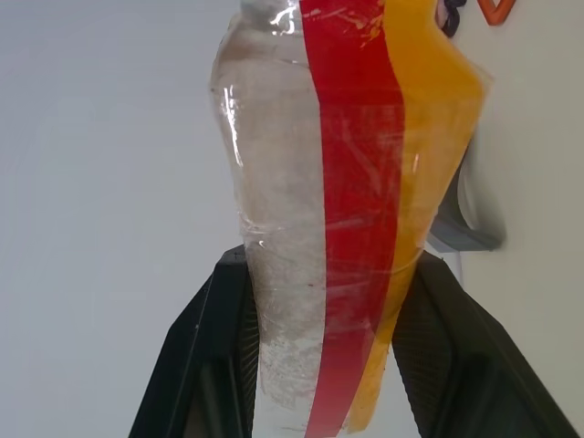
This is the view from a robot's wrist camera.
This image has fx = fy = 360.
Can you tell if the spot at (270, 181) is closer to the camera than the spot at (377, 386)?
Yes.
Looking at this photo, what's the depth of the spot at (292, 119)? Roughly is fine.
60 millimeters.
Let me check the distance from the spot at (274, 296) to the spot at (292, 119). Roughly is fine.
36 millimeters.
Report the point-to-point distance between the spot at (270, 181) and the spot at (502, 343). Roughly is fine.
51 millimeters.
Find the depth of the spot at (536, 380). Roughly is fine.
63 millimeters.
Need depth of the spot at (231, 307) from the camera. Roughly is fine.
66 millimeters.
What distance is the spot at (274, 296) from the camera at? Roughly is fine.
75 millimeters.
